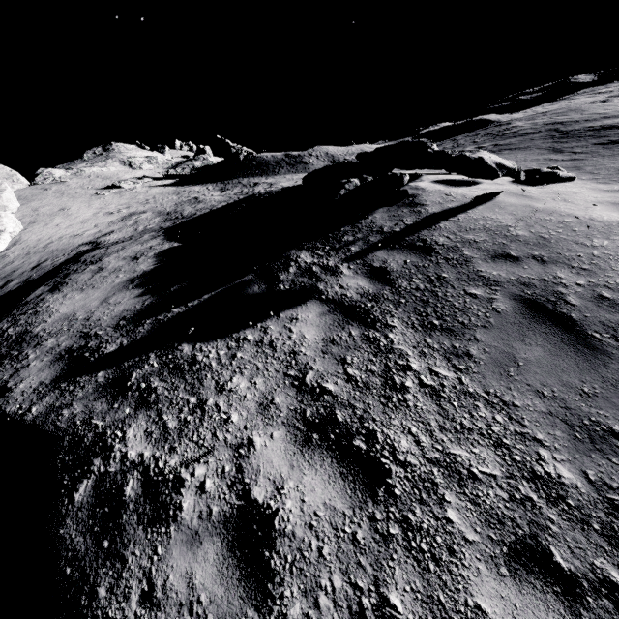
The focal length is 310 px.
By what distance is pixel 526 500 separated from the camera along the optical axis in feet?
8.07

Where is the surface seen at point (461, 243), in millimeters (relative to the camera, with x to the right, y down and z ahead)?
(2736, -1190, 5559)

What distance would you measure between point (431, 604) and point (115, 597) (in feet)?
6.97

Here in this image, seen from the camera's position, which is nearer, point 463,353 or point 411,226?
point 463,353

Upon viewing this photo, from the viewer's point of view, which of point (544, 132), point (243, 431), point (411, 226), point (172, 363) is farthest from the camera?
point (544, 132)

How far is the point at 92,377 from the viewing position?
13.0 feet

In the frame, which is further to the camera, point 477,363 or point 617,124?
point 617,124

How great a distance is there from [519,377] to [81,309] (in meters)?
7.80

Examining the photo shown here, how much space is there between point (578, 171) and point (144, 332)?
1139 centimetres

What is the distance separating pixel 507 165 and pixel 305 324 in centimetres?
454

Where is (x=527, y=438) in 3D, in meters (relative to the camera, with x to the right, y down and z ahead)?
(2.03, 1.20, 2.88)

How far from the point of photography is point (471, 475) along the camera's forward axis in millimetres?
2631

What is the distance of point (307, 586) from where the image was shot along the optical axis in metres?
2.10

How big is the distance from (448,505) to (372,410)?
3.28 feet

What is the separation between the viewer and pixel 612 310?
3.79 m

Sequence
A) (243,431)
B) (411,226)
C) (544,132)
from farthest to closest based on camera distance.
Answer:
(544,132), (411,226), (243,431)

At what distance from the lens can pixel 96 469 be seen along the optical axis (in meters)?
2.82

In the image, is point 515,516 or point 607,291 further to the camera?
point 607,291

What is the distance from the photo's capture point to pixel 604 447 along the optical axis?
8.91 feet

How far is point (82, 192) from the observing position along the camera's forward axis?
33.9 meters

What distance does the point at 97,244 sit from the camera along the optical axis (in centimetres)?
1733

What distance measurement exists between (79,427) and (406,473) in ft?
10.6

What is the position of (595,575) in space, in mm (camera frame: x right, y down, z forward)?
(1917, 1787, 2076)
